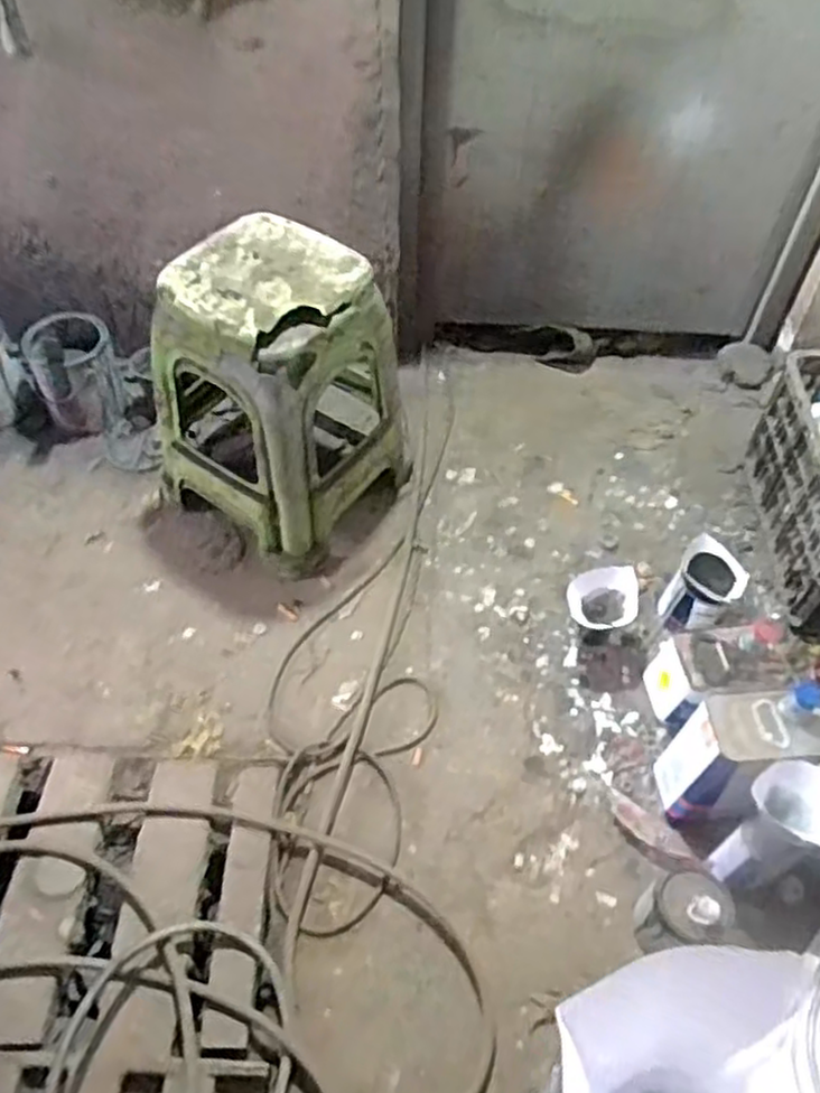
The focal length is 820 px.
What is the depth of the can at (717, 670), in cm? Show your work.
Endpoints: (646, 694), (786, 634)
Physical span ≈ 25.4 cm
Apparent span = sqrt((786 - 646)^2 + (694 - 634)^2) = 152 px
Depth = focal length * physical span / apparent span = 820 * 25.4 / 152 = 137.0 cm
